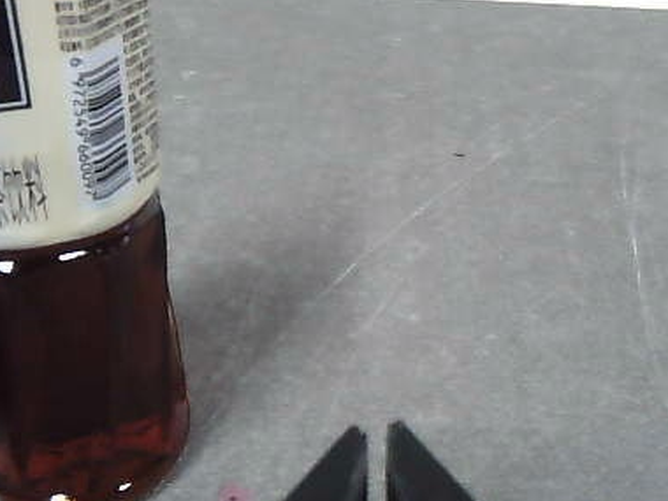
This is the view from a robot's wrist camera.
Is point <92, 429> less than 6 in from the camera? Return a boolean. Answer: False
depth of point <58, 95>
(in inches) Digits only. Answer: 6.7
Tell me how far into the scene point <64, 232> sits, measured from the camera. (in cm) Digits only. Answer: 18.6
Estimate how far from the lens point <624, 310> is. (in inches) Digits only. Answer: 13.1
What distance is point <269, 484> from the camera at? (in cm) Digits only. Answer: 25.4
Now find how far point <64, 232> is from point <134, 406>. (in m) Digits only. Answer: 0.065
